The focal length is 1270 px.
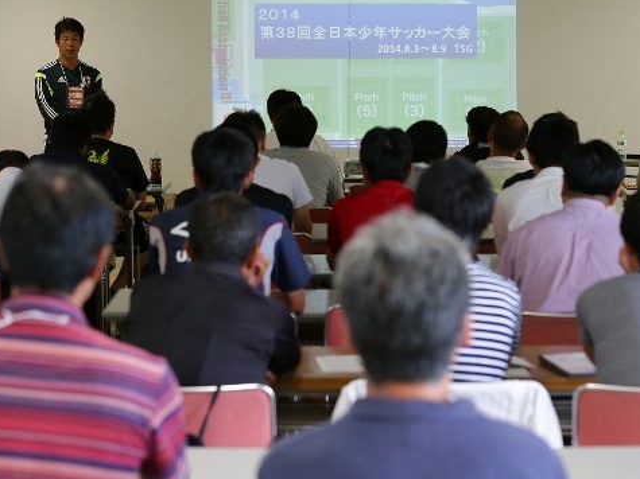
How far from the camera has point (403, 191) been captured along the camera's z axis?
5.51 meters

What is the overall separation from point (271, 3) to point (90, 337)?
11303 millimetres

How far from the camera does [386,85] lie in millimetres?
13111

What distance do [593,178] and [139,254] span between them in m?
4.52

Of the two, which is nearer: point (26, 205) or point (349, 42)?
point (26, 205)

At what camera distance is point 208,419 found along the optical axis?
2.76 m

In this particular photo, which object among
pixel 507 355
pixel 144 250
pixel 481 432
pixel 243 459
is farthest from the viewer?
pixel 144 250

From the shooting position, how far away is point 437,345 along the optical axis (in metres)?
1.54

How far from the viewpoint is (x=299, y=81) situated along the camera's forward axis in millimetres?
13082

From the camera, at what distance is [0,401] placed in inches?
73.3

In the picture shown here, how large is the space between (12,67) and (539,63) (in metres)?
5.52

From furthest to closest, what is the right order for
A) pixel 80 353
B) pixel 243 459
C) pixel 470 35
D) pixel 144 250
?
1. pixel 470 35
2. pixel 144 250
3. pixel 243 459
4. pixel 80 353

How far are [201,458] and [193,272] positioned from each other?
75 cm

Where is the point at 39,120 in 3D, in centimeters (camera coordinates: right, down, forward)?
(-299, -127, 1355)

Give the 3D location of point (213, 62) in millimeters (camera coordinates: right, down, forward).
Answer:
(-1111, -1850, 13268)

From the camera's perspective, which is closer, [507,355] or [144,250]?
[507,355]

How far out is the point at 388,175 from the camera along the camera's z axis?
561 centimetres

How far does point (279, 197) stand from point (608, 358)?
268cm

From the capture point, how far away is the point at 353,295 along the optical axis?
5.03 feet

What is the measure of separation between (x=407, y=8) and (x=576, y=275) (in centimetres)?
887

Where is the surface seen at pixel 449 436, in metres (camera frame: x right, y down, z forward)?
(0.15, 0.23, 1.51)

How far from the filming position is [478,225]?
3457 mm
